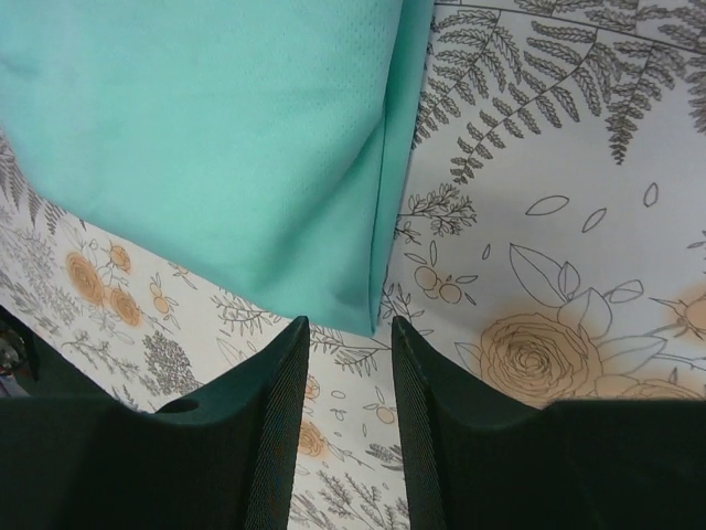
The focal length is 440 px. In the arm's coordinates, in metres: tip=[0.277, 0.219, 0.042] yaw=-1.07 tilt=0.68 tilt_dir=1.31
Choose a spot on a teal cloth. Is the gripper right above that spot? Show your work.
Teal cloth: at (232, 135)
Where the gripper would land: (386, 292)
Offset right in the picture ≈ -0.047 m
Offset up in the picture ≈ 0.060 m
Picture right, in the arm's axes = (cos(yaw), sin(yaw)) = (cos(-1.07), sin(-1.07)) = (0.480, -0.877)
Picture up, in the arm's axes = (-sin(yaw), cos(yaw)) = (0.877, 0.480)
Move = offset right × picture right + offset up × picture up = -0.047 × (0.480, -0.877) + 0.060 × (0.877, 0.480) = (0.030, 0.070) m
Goal = tip + move = (0.277, 0.219) + (0.030, 0.070) = (0.307, 0.289) m
Length of the move = √(0.030² + 0.070²) = 0.076 m
Lined up (within 0.02 m)? 0.076 ≥ 0.02, so no
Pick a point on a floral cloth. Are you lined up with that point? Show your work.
Floral cloth: at (547, 267)
Where the gripper would land: (386, 292)
Offset right in the picture ≈ 0.055 m
Offset up in the picture ≈ 0.022 m
Picture right, in the arm's axes = (cos(yaw), sin(yaw)) = (cos(-1.07), sin(-1.07)) = (0.480, -0.877)
Picture up, in the arm's axes = (-sin(yaw), cos(yaw)) = (0.877, 0.480)
Move = offset right × picture right + offset up × picture up = 0.055 × (0.480, -0.877) + 0.022 × (0.877, 0.480) = (0.046, -0.038) m
Goal = tip + move = (0.277, 0.219) + (0.046, -0.038) = (0.323, 0.181) m
Length of the move = √(0.046² + (-0.038)²) = 0.060 m
Lined up (within 0.02 m)? 0.060 ≥ 0.02, so no
